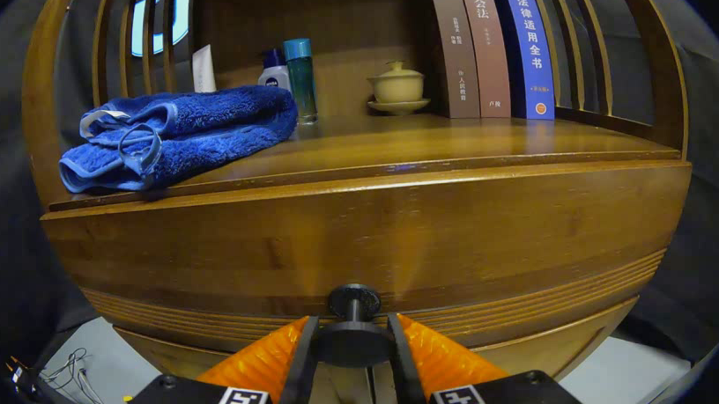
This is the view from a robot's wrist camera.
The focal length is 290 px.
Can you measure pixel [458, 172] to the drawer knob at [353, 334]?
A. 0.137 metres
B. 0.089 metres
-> B
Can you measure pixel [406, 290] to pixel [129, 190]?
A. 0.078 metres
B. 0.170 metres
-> B
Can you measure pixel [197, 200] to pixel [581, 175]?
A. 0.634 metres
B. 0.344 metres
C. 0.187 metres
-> C
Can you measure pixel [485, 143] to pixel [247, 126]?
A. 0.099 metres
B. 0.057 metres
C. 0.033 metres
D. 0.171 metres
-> D
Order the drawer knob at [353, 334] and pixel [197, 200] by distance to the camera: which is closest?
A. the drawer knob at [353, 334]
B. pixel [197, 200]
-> A
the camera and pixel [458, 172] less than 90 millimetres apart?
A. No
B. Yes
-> A
